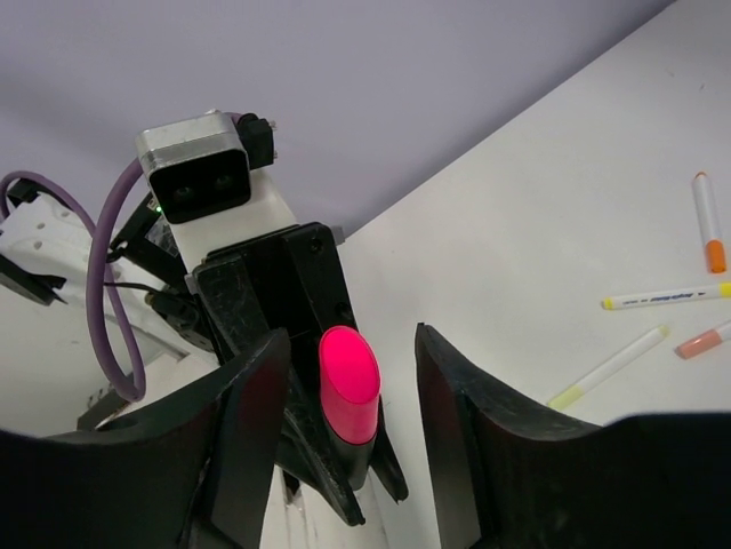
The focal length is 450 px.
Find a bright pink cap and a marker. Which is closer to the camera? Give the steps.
Bright pink cap: pixel (348, 366), depth ≈ 13.8 cm
Marker: pixel (641, 345), depth ≈ 39.3 cm
Comparison: 13.8 < 39.3
Closer: bright pink cap
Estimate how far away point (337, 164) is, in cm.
70.9
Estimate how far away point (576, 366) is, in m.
0.422
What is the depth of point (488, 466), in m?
0.060
